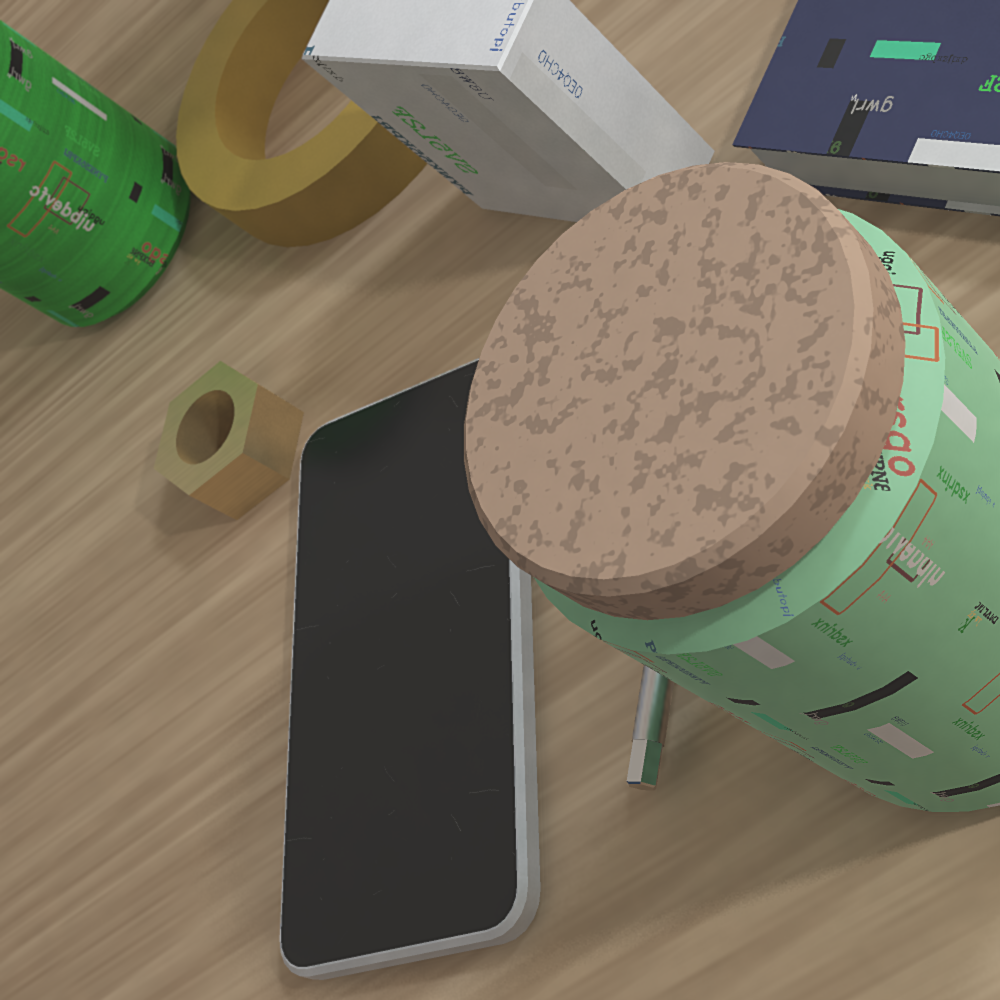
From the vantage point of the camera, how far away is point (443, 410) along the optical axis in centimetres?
46.5

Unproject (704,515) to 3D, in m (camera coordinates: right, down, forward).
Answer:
(0.030, 0.002, 0.246)

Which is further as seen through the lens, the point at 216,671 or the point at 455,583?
the point at 216,671

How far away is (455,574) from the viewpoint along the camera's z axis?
0.439 meters

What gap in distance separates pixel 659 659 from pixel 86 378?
37.0 centimetres

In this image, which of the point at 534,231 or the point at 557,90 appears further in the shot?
the point at 534,231

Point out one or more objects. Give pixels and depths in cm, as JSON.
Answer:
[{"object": "nut", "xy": [245, 450], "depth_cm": 49.2}, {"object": "phone", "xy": [405, 701], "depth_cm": 43.2}]

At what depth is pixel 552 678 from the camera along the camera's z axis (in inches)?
16.42

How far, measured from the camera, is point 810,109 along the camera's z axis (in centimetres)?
40.7

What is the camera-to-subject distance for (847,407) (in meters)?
0.240

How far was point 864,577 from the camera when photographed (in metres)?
0.253

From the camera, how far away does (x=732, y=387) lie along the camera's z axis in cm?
25.2

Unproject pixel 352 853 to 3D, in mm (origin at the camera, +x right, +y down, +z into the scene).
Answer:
(-37, 88, 423)

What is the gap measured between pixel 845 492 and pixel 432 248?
0.921 ft

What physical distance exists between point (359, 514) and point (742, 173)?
223 millimetres

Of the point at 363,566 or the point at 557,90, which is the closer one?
the point at 557,90

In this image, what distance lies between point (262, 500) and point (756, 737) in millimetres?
192

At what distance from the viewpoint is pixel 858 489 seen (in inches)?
9.72
